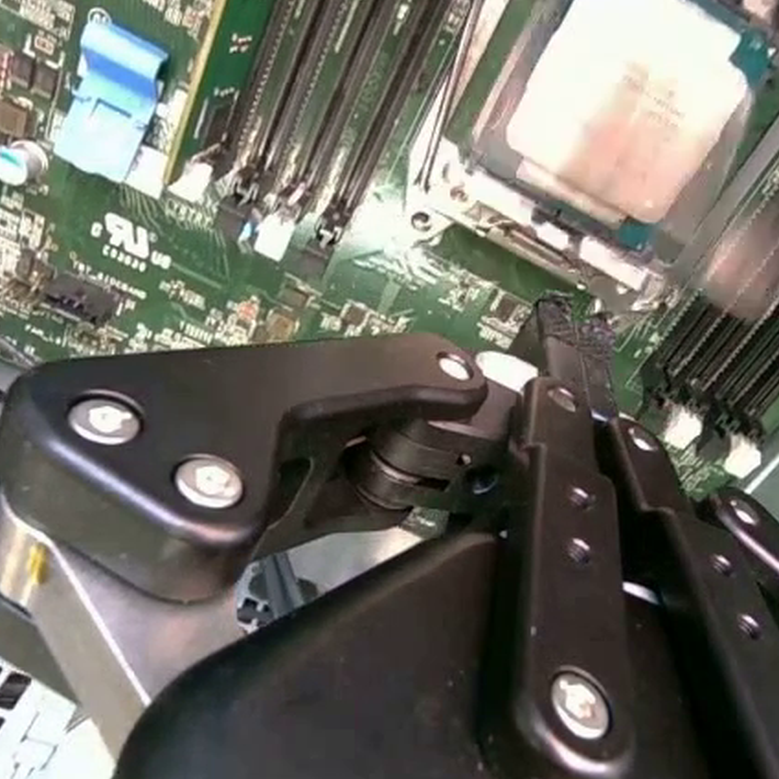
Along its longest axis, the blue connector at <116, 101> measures 3.2 centimeters.
